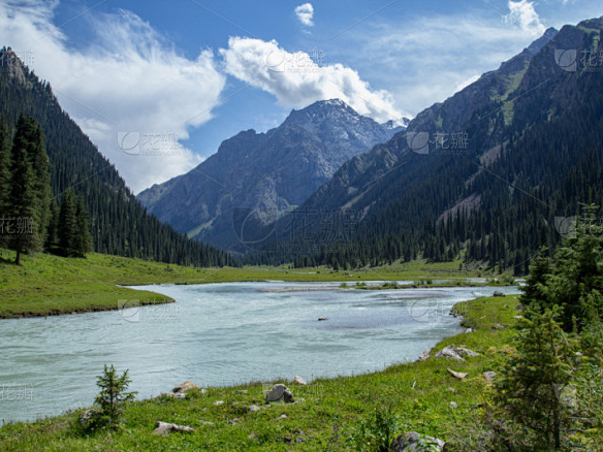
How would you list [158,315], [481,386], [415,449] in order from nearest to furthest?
[415,449]
[481,386]
[158,315]

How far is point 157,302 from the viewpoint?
48.5 meters

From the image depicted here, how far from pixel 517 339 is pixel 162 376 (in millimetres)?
17389

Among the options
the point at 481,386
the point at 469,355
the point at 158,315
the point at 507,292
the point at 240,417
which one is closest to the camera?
the point at 481,386

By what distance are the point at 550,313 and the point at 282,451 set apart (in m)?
6.28

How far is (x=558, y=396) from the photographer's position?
18.7ft

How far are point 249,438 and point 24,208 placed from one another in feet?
195

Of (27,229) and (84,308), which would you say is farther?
(27,229)

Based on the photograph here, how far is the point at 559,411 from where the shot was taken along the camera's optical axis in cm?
586

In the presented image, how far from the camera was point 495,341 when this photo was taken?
69.1ft

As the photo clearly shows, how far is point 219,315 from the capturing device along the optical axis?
41.2m

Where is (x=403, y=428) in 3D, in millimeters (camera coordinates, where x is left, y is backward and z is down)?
(-2237, -8480, 4478)

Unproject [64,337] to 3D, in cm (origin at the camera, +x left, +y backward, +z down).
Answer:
(1717, -2739, 813)

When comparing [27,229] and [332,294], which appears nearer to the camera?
[27,229]

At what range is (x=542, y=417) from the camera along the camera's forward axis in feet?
19.4

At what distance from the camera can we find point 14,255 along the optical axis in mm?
53407

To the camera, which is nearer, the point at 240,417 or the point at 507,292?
the point at 240,417

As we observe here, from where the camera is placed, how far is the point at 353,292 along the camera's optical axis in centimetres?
7420

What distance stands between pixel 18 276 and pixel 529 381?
2190 inches

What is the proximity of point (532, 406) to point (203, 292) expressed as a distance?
6924 centimetres

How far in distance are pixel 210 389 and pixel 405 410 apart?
7.93 metres

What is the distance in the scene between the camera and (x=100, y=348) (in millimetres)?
24483

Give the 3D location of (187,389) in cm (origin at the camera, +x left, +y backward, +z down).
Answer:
(451, -1503, 647)
